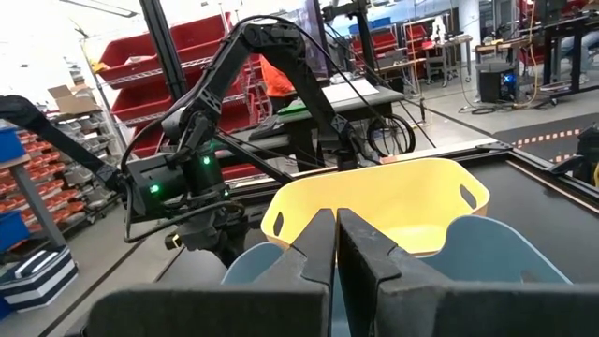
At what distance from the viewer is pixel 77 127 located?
11.151 ft

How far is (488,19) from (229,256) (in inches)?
206.10

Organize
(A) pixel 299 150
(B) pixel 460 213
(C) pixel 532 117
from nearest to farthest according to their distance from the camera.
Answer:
(B) pixel 460 213
(A) pixel 299 150
(C) pixel 532 117

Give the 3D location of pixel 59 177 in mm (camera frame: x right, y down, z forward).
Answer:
(-2857, 88, 3543)

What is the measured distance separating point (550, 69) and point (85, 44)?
5.89m

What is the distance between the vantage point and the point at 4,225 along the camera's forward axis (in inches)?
99.83

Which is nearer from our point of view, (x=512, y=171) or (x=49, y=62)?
(x=512, y=171)

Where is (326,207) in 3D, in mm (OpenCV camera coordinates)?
(43, 64, 520)

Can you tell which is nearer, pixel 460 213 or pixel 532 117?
pixel 460 213

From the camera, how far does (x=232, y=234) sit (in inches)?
18.38

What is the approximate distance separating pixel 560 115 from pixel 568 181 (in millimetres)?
3789

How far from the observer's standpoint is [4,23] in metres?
3.44

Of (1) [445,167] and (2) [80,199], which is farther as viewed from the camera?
(2) [80,199]

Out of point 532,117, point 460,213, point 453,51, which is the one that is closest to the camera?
point 460,213

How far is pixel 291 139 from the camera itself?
1.26 m

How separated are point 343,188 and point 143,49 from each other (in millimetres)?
3318

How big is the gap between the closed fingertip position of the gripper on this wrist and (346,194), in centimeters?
40.8

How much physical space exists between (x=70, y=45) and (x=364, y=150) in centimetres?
442.6

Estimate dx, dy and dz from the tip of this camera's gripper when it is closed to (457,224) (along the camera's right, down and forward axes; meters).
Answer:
(0.158, 0.040, 0.215)

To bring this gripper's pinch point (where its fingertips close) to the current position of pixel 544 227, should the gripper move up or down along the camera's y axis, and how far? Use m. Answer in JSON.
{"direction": "down", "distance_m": 0.072}

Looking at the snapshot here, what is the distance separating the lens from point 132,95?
10.094 feet

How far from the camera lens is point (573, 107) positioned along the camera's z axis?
3.53 metres

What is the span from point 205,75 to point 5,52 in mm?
4608

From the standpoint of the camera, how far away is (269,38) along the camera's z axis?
0.53m

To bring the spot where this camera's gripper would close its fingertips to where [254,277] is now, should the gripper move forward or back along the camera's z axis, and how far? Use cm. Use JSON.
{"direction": "forward", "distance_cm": 23.3}

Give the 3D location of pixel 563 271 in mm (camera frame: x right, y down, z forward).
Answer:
(334, 128, 381)

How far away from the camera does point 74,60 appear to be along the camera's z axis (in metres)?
3.76
